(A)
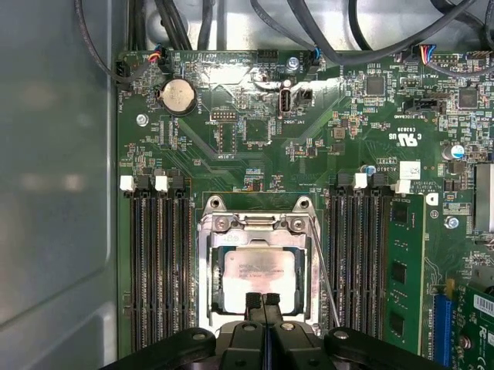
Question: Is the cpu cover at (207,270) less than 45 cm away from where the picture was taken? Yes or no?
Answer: yes

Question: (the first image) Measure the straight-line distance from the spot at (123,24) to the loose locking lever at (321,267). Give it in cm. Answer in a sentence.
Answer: As the crow flies, the spot at (123,24) to the loose locking lever at (321,267) is 20.4 cm.

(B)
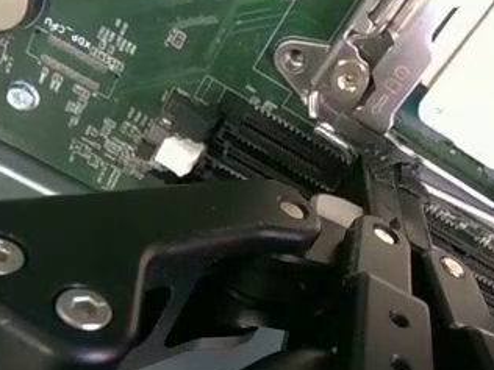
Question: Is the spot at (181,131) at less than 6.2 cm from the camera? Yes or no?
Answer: no

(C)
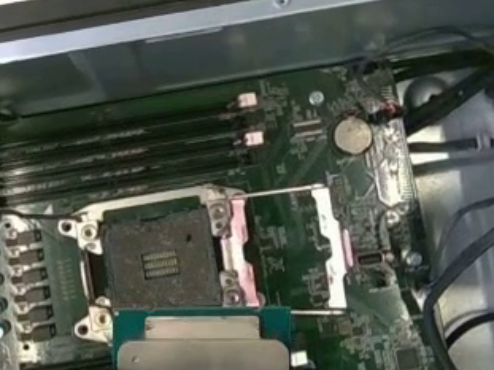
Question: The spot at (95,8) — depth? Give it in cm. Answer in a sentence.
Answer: Measured from the camera, the spot at (95,8) is 19.3 cm away.

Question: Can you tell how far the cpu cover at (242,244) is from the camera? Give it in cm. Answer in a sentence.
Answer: The distance from the camera to the cpu cover at (242,244) is 33.4 cm.

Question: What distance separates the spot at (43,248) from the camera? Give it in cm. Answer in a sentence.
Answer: Relative to the camera, the spot at (43,248) sits at a depth of 33.1 cm.

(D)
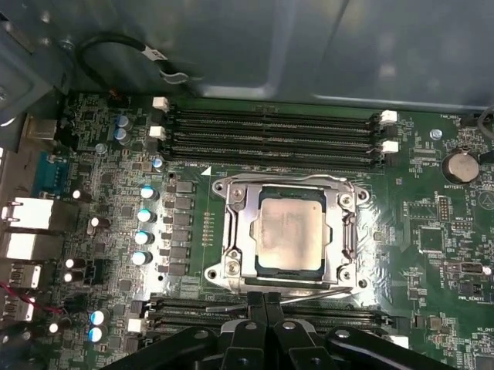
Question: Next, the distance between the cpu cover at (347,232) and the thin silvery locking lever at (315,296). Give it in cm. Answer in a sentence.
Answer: Measured point to point, the cpu cover at (347,232) and the thin silvery locking lever at (315,296) are 4.4 cm apart.

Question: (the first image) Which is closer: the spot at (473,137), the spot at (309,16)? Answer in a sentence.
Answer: Depth-wise, of the spot at (473,137) and the spot at (309,16), the nearer is the spot at (309,16).

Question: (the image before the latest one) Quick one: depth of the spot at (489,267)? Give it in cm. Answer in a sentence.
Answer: The distance from the camera to the spot at (489,267) comes out to 37.3 cm.

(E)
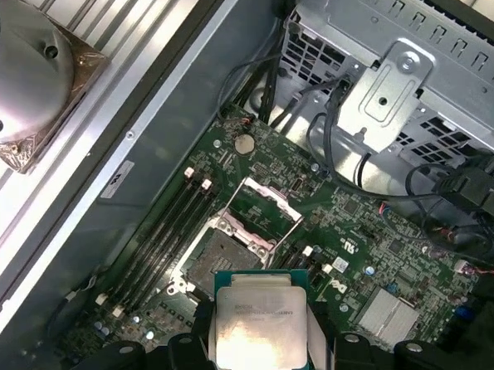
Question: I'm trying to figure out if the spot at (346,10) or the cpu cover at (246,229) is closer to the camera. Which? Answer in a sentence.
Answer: Between the spot at (346,10) and the cpu cover at (246,229), the lens is nearest to the spot at (346,10).

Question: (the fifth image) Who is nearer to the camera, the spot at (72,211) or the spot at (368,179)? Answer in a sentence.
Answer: Weighing the spot at (72,211) against the spot at (368,179) for camera distance, the nearer is the spot at (72,211).

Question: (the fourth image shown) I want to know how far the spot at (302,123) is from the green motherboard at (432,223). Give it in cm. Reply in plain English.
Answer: Straight-line distance, the spot at (302,123) to the green motherboard at (432,223): 10.7 cm.

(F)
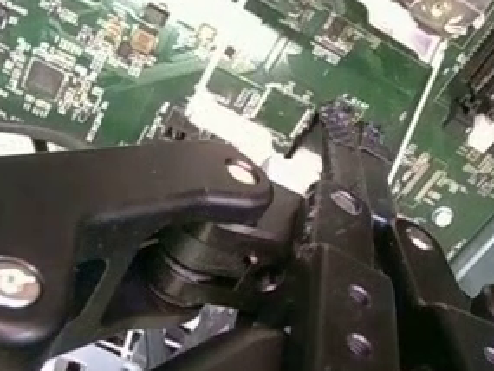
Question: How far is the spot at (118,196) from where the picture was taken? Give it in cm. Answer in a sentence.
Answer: The distance between the lens and the spot at (118,196) is 9.3 cm.

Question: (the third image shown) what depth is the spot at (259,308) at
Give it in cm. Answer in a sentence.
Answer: The distance from the camera to the spot at (259,308) is 17.1 cm.

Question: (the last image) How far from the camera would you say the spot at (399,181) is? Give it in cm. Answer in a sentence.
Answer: The distance from the camera to the spot at (399,181) is 24.4 cm.

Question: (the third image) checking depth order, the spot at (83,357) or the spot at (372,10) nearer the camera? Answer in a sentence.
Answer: Comparing how far the spot at (83,357) and the spot at (372,10) are from the camera, the nearer is the spot at (372,10).

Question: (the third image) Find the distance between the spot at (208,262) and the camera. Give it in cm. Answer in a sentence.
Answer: The estimated depth of the spot at (208,262) from the camera is 33.8 cm.

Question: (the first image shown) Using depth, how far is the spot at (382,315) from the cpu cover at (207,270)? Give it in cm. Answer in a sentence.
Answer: The distance separating the spot at (382,315) and the cpu cover at (207,270) is roughly 11.2 cm.

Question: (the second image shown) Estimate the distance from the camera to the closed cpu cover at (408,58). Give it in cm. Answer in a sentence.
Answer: The camera is separated from the closed cpu cover at (408,58) by 13.5 cm.

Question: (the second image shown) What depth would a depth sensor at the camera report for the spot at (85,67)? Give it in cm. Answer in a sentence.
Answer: The distance from the camera to the spot at (85,67) comes out to 15.9 cm.

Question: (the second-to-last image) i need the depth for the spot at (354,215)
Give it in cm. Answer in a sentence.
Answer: The spot at (354,215) has a depth from the camera of 32.7 cm.

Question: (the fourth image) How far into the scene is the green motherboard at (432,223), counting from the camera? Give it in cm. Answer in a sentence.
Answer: From the lens, the green motherboard at (432,223) is about 19.8 cm away.

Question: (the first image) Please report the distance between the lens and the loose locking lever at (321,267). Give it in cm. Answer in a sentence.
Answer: The loose locking lever at (321,267) lies at roughly 19.0 cm from the camera.

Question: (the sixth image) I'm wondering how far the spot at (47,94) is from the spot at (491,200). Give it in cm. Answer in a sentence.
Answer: distance from the spot at (491,200) to the spot at (47,94) is roughly 16.0 cm

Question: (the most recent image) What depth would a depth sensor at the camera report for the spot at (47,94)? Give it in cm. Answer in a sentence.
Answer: The spot at (47,94) has a depth from the camera of 23.5 cm.

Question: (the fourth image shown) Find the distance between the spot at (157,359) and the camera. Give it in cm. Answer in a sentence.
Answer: The spot at (157,359) appears at a camera distance of 9.2 cm.

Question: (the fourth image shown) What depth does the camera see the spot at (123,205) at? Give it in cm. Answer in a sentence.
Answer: Looking through the camera, the spot at (123,205) is about 19.9 cm away.

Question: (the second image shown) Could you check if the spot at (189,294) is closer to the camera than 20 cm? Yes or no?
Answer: yes

